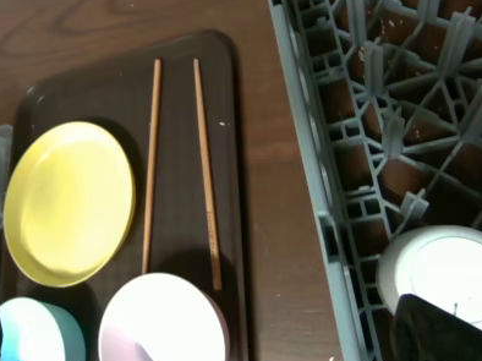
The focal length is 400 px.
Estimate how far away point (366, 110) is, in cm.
32.7
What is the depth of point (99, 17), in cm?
50.4
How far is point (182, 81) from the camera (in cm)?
42.4
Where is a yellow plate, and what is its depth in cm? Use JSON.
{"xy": [71, 190], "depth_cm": 45.9}
